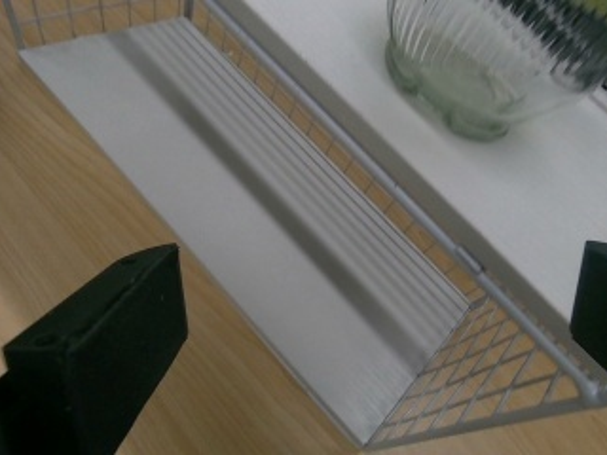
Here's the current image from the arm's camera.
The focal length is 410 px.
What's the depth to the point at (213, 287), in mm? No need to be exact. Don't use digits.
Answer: Three hundred millimetres
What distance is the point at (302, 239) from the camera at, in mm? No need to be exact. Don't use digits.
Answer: Three hundred twenty-three millimetres
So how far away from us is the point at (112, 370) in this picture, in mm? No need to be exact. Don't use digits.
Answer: Sixty-six millimetres
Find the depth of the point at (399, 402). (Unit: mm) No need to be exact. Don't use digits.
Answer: Two hundred seventy-seven millimetres
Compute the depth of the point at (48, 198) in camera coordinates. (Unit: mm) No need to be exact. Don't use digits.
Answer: Three hundred millimetres
